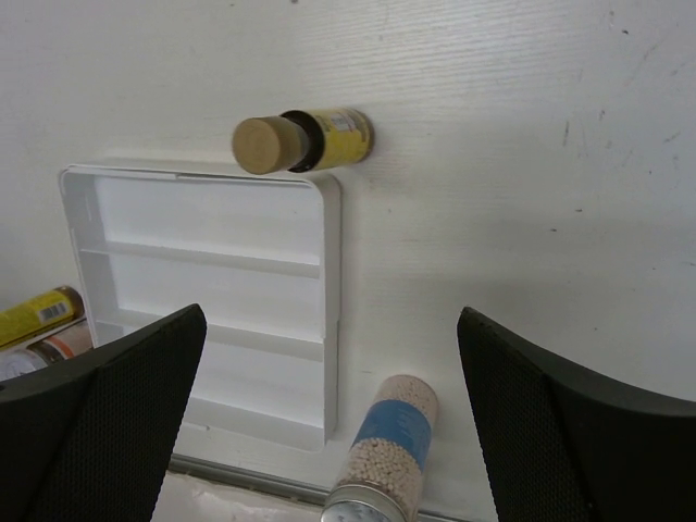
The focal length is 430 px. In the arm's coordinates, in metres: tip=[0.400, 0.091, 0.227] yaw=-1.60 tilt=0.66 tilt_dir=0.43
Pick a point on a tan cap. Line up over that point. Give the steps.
Tan cap: at (266, 144)
Going straight down, the gripper lands at: (428, 211)
Error right in the picture ≈ -0.059 m
Error up in the picture ≈ 0.054 m
Picture right, in the arm's axes = (cos(yaw), sin(yaw)) = (cos(-1.60), sin(-1.60)) = (-0.029, -1.000)
Picture up, in the arm's axes = (-sin(yaw), cos(yaw)) = (1.000, -0.029)
Move = error right * picture right + error up * picture up = -0.059 * (-0.029, -1.000) + 0.054 * (1.000, -0.029) = (0.056, 0.057) m
Goal = tip + move = (0.400, 0.091) + (0.056, 0.057) = (0.456, 0.148) m
Length of the move = sqrt(0.056^2 + 0.057^2) = 0.080 m
Already lined up (within 0.02 m)? 0.080 >= 0.02, so no
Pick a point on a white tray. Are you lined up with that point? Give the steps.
White tray: at (170, 236)
Going straight down, the gripper lands at: (428, 211)
Error right in the picture ≈ -0.253 m
Error up in the picture ≈ -0.040 m
Picture right, in the arm's axes = (cos(yaw), sin(yaw)) = (cos(-1.60), sin(-1.60)) = (-0.029, -1.000)
Picture up, in the arm's axes = (-sin(yaw), cos(yaw)) = (1.000, -0.029)
Move = error right * picture right + error up * picture up = -0.253 * (-0.029, -1.000) + (-0.040) * (1.000, -0.029) = (-0.033, 0.254) m
Goal = tip + move = (0.400, 0.091) + (-0.033, 0.254) = (0.367, 0.345) m
Length of the move = sqrt((-0.033)^2 + 0.254^2) = 0.256 m
Lined up (within 0.02 m)? 0.256 >= 0.02, so no
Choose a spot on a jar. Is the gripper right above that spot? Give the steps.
Jar: at (377, 488)
Going straight down, the gripper lands at: (428, 211)
Error right in the picture ≈ 0.000 m
Error up in the picture ≈ -0.160 m
Picture right, in the arm's axes = (cos(yaw), sin(yaw)) = (cos(-1.60), sin(-1.60)) = (-0.029, -1.000)
Picture up, in the arm's axes = (-sin(yaw), cos(yaw)) = (1.000, -0.029)
Move = error right * picture right + error up * picture up = 0.000 * (-0.029, -1.000) + (-0.160) * (1.000, -0.029) = (-0.160, 0.005) m
Goal = tip + move = (0.400, 0.091) + (-0.160, 0.005) = (0.240, 0.096) m
Length of the move = sqrt((-0.160)^2 + 0.005^2) = 0.160 m
Lined up (within 0.02 m)? 0.160 >= 0.02, so no
